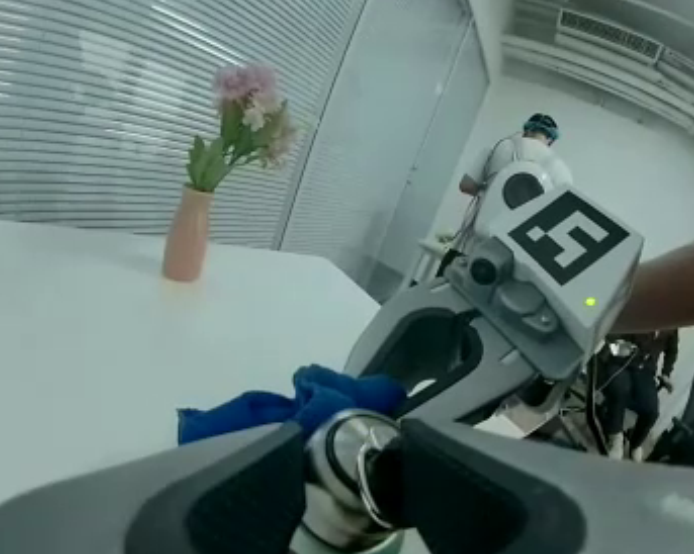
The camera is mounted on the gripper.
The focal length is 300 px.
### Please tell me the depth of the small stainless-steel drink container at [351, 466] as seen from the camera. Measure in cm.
Estimated at 11.0 centimeters.

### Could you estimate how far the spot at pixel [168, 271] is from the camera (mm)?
Close to 381 millimeters.

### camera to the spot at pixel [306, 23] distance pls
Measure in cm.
Approximately 79.8 centimeters.

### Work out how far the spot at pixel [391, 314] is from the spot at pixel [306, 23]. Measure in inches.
Best guess: 41.2 inches.

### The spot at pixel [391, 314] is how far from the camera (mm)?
Maybe 195 millimeters.

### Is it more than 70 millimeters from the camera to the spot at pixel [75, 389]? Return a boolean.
true

